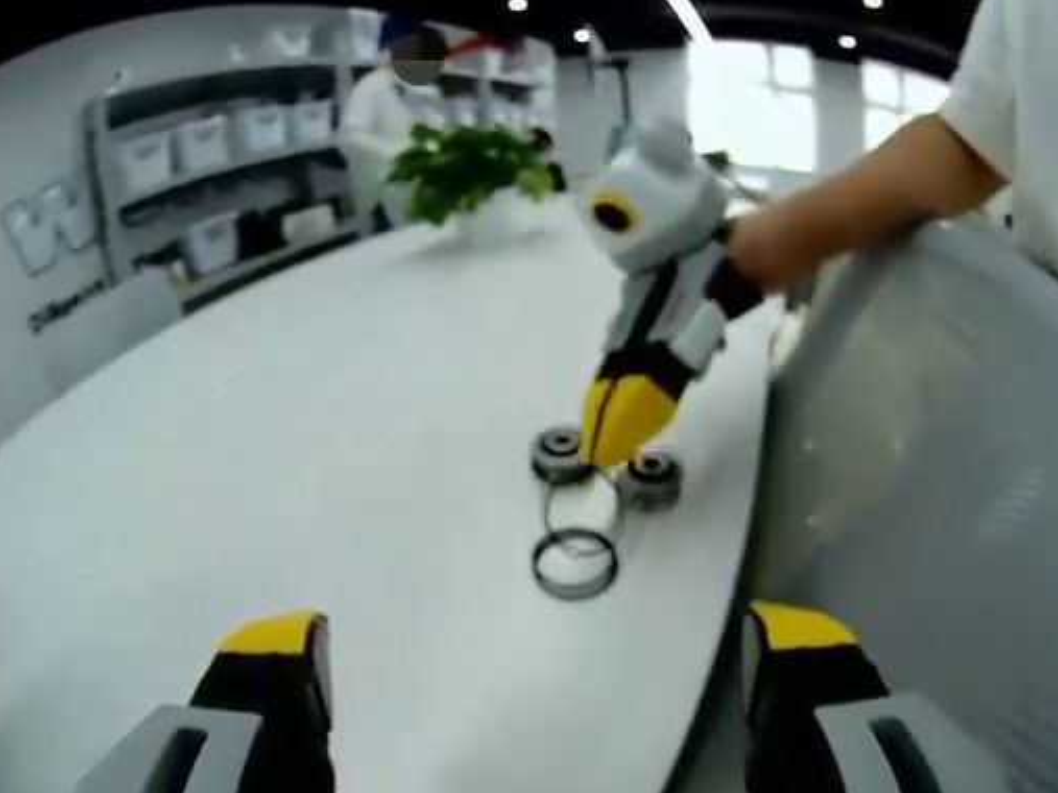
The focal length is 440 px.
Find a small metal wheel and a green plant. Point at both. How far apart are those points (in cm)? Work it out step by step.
Small metal wheel: pixel (556, 451), depth ≈ 27.5 cm
Green plant: pixel (458, 167), depth ≈ 79.7 cm
Difference in the image plane ≈ 53.9 cm
Depth difference = 79.7 - 27.5 = 52.2 cm
Straight-line distance = √(difference in the image plane² + depth difference²) = √(53.9² + 52.2²) = 75.0 cm
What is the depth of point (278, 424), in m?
0.376
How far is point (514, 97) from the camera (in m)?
3.401
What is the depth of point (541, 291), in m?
0.615
